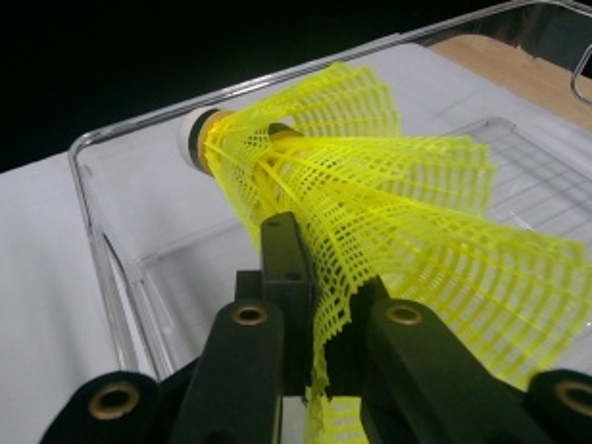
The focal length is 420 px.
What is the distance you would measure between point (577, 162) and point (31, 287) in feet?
1.02

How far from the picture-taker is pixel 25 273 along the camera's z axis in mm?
204

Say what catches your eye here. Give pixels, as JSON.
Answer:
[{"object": "shuttlecock", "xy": [396, 200]}]

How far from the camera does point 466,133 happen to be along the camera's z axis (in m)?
0.28

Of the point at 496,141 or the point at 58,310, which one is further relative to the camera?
the point at 496,141

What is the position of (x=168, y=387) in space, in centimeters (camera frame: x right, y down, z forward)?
(-1.9, 2.4, 6.1)

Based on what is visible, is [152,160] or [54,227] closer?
[54,227]

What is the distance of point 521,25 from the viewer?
24.2cm

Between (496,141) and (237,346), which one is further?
(496,141)

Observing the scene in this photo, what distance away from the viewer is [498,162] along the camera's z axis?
260mm

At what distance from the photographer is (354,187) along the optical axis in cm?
11.1

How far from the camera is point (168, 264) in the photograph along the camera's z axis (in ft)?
0.68

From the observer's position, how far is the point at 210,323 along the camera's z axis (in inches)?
7.33

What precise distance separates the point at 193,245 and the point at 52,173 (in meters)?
0.12

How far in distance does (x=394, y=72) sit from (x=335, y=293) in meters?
0.29

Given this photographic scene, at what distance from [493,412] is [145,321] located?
16.5 centimetres

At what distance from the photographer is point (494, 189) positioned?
0.24 metres

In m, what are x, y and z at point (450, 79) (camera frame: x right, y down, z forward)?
(0.118, -0.109, 0.327)
